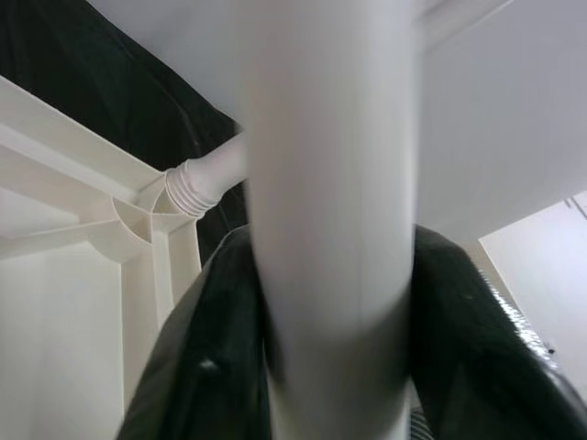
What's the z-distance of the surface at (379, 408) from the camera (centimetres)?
The surface at (379, 408) sits about 7.2 cm away.

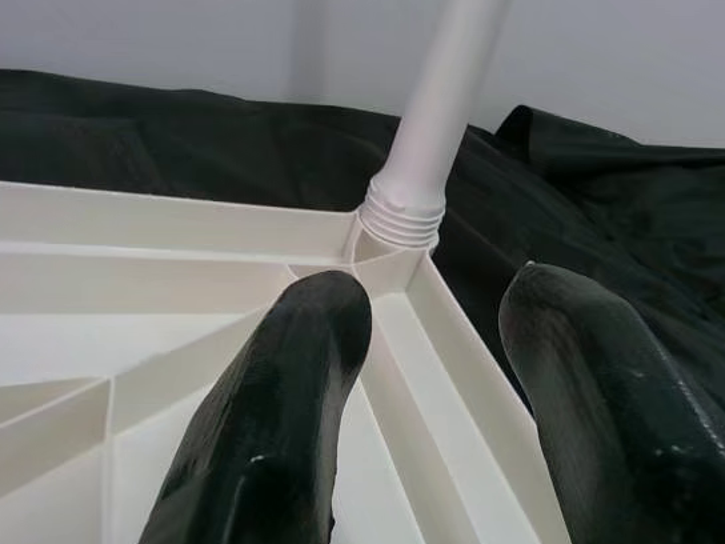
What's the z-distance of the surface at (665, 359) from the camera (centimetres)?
The surface at (665, 359) sits about 6.4 cm away.

